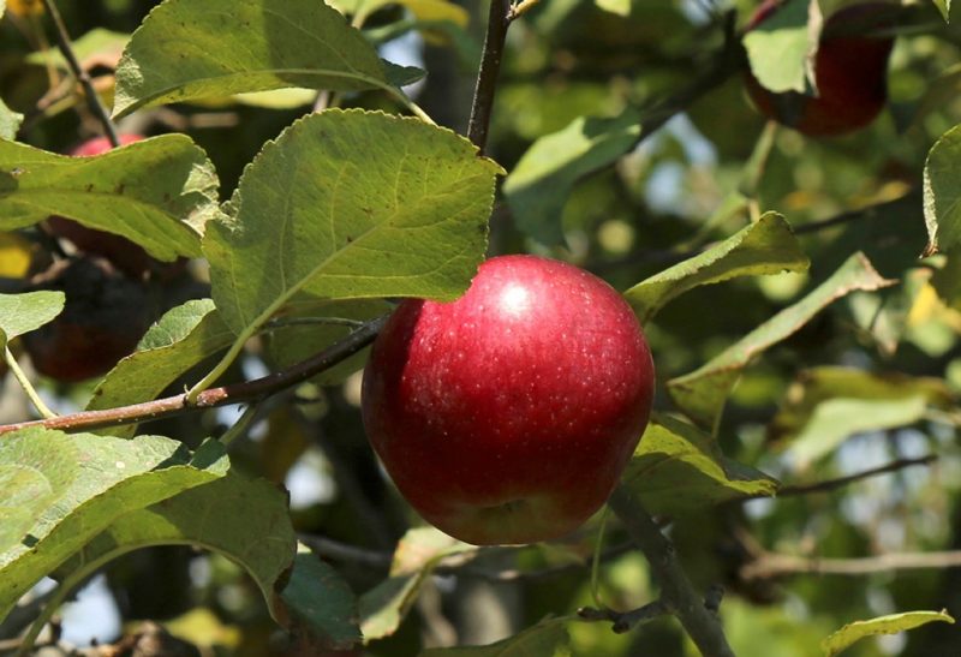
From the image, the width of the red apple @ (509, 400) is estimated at 7.1 cm.
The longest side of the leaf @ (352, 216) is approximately 7.3 cm.
